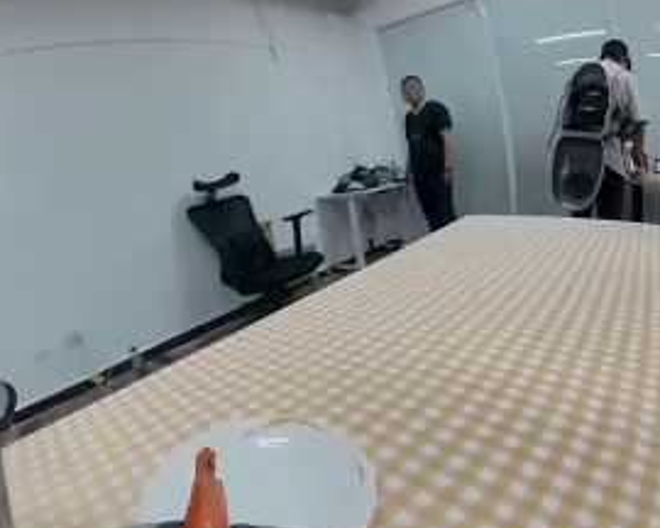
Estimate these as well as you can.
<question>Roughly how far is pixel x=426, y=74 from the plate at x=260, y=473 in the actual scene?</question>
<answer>412 cm</answer>
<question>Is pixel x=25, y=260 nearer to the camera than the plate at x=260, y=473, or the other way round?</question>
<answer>The plate at x=260, y=473</answer>
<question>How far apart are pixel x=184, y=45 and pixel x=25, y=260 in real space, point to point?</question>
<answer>184 cm</answer>
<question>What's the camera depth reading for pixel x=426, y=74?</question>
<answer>368 cm</answer>
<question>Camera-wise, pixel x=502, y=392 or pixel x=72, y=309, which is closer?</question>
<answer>Pixel x=502, y=392</answer>
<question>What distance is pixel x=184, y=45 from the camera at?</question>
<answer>236 cm</answer>
